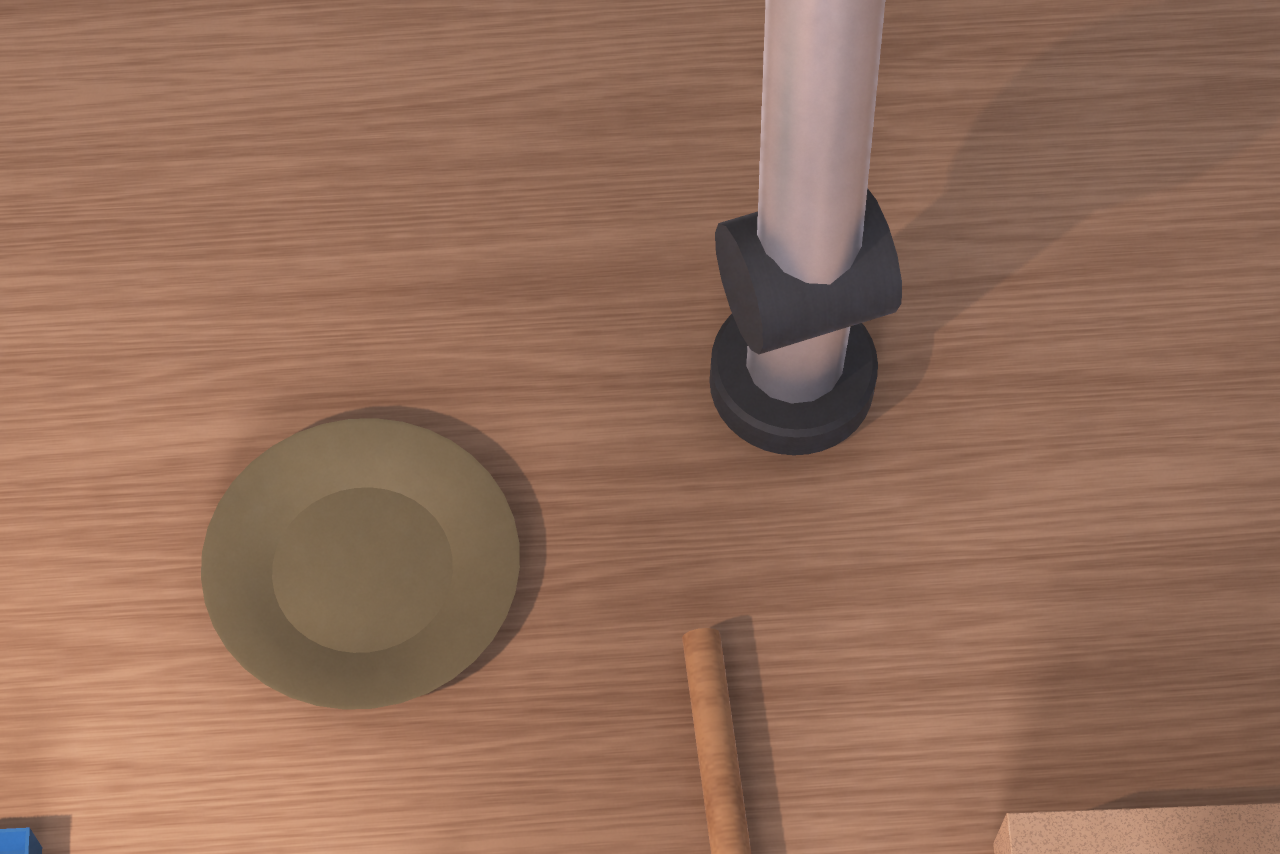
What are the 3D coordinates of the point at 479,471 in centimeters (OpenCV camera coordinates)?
(-10.7, 3.0, 170.9)

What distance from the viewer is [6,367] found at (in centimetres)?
176.1

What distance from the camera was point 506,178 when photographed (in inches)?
72.27

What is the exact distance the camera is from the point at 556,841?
1.61 metres

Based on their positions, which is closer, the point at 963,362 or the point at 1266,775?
the point at 1266,775

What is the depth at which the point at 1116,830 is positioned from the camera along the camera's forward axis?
61.20 inches

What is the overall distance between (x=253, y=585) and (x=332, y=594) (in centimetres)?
5.2

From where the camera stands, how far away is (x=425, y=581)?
1688 millimetres

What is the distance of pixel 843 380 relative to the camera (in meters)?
1.73

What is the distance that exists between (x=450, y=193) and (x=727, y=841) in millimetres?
525

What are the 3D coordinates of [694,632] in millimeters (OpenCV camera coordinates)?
(35, 133, 1651)

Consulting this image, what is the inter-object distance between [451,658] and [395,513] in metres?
0.12

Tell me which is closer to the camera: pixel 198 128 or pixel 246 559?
pixel 246 559

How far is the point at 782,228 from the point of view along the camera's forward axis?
1.54 meters

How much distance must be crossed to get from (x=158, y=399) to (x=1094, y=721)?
666mm

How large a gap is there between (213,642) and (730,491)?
14.10 inches

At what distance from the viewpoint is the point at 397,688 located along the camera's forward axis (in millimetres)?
1641

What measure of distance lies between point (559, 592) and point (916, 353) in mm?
305

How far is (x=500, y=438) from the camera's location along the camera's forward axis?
5.711ft

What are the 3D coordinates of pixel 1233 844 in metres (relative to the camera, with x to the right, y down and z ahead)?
(0.361, 0.254, 1.551)
